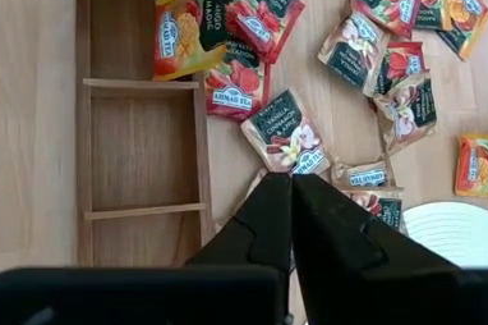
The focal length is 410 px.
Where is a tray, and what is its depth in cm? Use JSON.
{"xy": [142, 178], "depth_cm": 28.5}
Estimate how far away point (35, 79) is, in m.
0.272
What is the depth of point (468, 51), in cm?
45.0
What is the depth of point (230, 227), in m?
0.071
